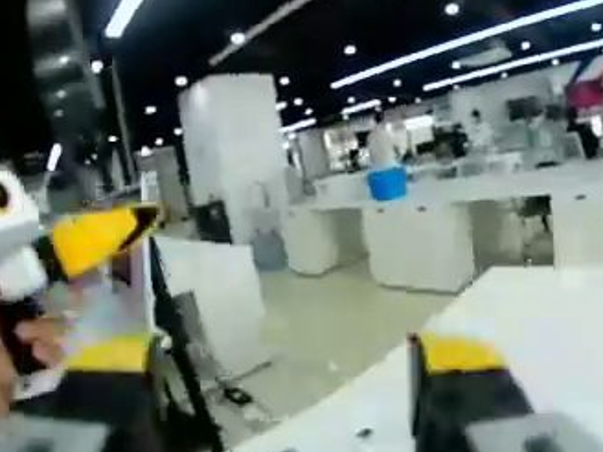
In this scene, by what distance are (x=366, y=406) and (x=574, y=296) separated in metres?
0.394

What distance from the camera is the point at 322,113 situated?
2326mm

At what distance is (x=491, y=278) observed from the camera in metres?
0.705

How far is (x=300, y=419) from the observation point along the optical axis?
19.57 inches

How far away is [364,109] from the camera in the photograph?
2.261m

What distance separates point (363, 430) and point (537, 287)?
0.415 m

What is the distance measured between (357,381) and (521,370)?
0.242 metres

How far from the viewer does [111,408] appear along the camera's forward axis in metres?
0.081

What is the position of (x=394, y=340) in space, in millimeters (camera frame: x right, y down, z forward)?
(166, 211, 661)

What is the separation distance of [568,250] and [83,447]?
860mm

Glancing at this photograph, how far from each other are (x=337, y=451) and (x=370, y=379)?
0.146 meters

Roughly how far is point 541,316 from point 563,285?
101mm

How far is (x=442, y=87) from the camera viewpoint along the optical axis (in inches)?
87.61

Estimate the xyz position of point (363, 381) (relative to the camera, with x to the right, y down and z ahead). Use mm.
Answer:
(93, 239, 548)

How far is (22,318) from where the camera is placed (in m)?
0.228

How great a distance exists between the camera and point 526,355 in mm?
466

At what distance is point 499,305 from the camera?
2.004 feet

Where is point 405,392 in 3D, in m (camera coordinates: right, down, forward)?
(0.145, 0.239, 0.494)

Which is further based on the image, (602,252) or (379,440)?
(602,252)
